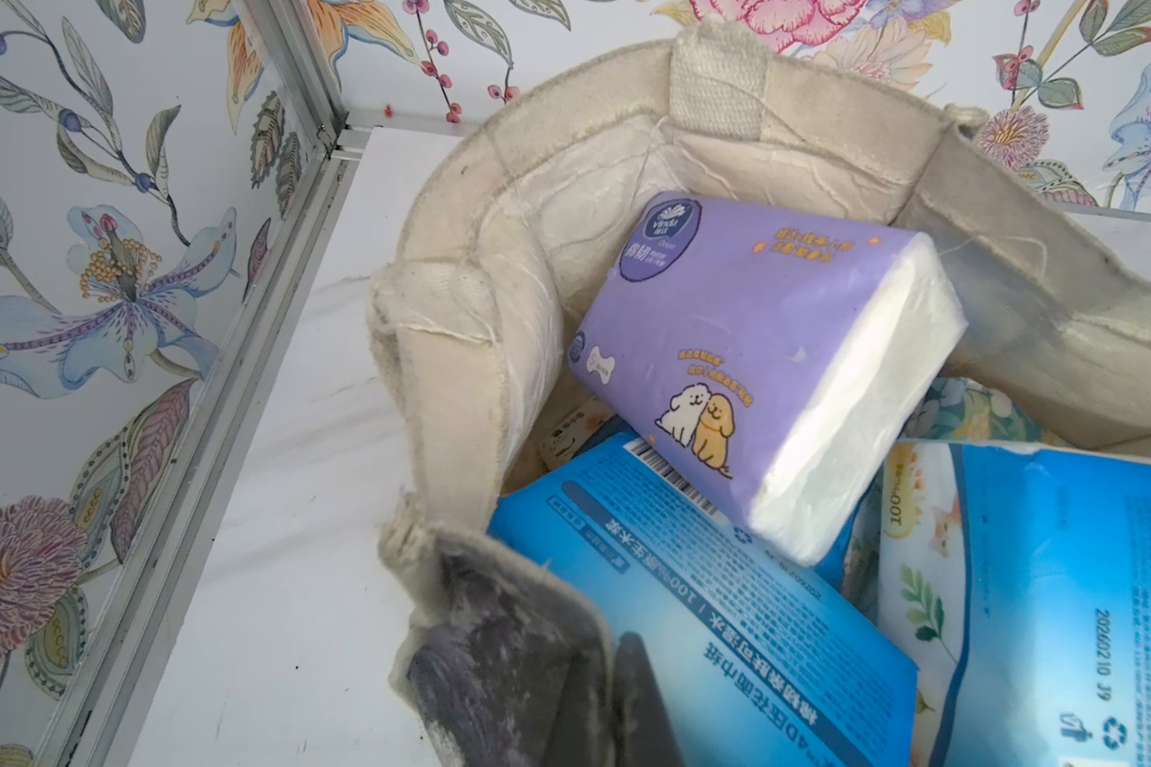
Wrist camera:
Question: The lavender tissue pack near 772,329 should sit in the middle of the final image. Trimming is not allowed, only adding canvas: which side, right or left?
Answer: Right

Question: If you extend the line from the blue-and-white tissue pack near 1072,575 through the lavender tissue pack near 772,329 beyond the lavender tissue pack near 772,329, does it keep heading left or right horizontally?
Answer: Left

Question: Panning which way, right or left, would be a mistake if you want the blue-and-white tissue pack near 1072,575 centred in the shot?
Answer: Left

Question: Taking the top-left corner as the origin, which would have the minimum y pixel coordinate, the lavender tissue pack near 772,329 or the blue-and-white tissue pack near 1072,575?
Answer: The lavender tissue pack

